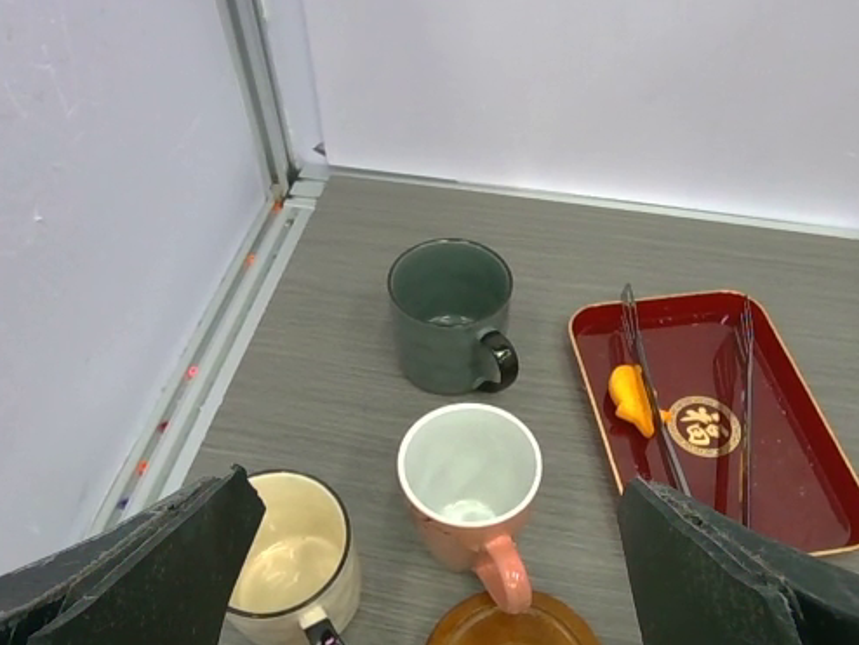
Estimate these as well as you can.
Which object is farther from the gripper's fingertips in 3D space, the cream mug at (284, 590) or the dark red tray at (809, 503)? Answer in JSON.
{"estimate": "dark red tray"}
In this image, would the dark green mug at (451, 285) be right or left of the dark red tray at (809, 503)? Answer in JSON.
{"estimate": "left"}
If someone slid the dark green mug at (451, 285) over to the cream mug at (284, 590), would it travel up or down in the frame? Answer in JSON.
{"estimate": "down"}
